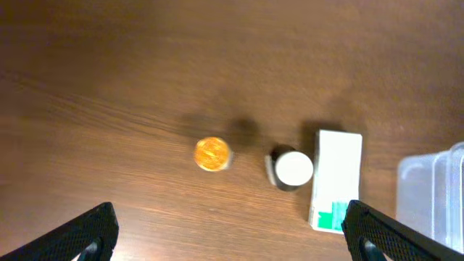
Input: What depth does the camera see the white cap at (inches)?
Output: That's 8.3 inches.
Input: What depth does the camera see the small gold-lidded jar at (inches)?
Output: That's 10.9 inches.
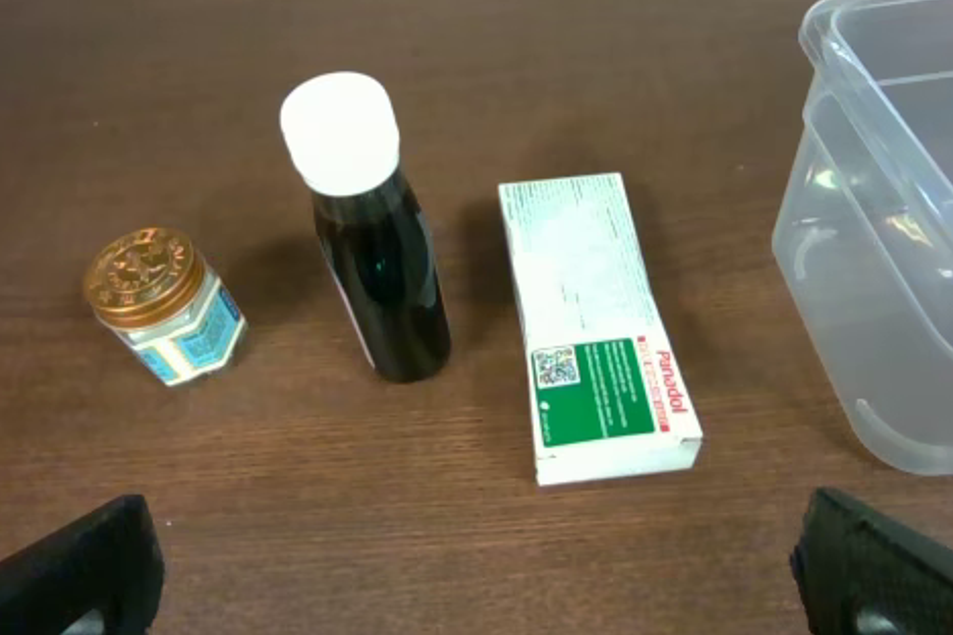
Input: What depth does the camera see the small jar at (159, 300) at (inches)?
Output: That's 8.8 inches.
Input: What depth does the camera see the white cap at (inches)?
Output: That's 6.9 inches.
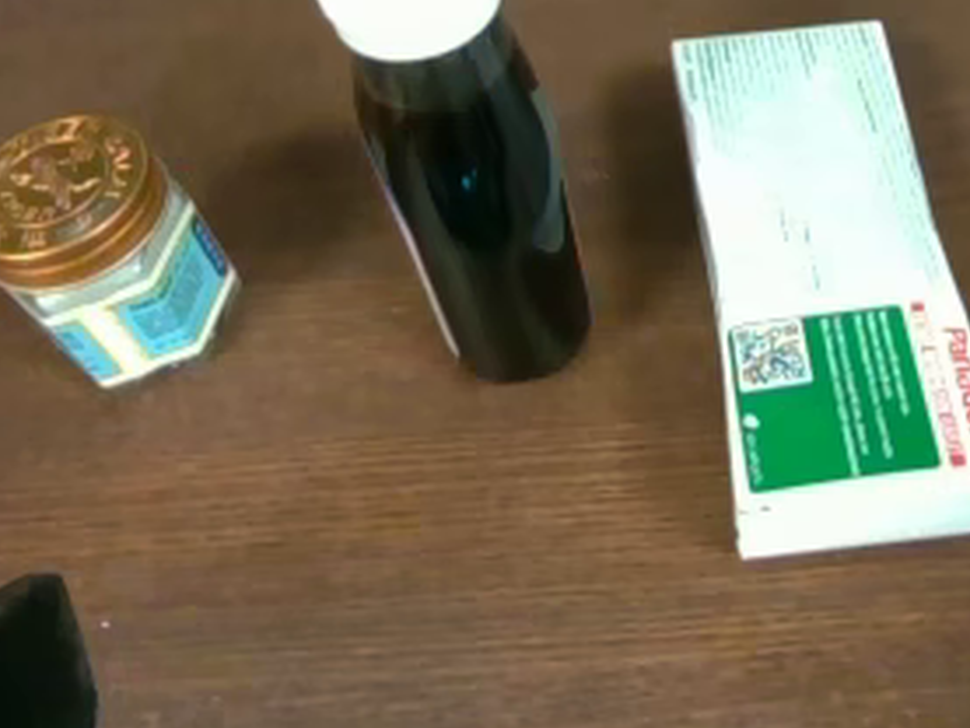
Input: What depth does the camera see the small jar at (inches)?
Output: That's 8.8 inches.
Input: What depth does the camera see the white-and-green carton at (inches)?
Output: That's 7.9 inches.
